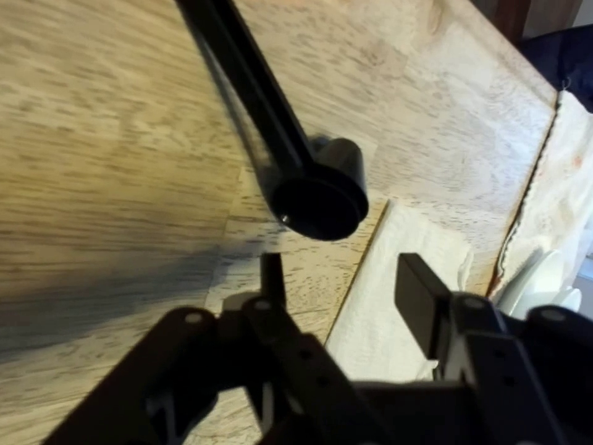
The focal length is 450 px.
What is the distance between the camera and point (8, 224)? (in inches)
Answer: 4.4 inches
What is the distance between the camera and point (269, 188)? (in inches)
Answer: 6.9 inches
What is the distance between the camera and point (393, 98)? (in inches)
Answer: 8.5 inches
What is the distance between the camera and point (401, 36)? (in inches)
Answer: 8.0 inches
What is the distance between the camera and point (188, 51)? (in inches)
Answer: 5.2 inches
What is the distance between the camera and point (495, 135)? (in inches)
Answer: 12.4 inches
